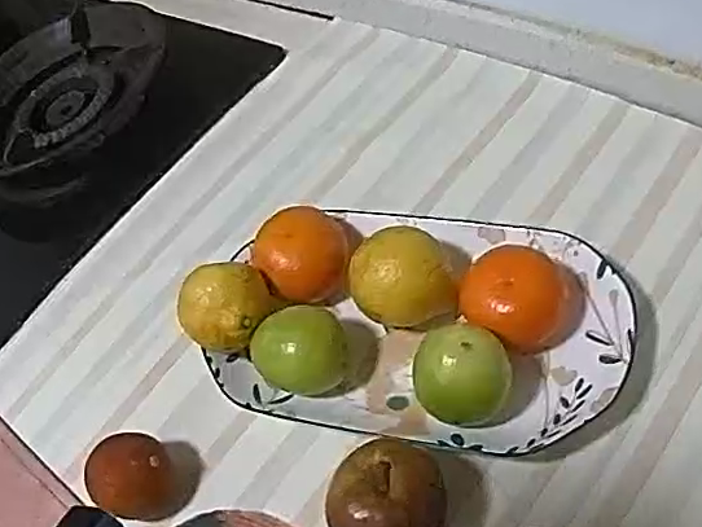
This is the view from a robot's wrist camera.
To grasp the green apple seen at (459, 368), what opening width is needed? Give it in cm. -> approximately 5.2 cm
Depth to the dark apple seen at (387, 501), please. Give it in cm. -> approximately 39.5 cm
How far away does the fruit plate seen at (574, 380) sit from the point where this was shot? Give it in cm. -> approximately 46.7 cm
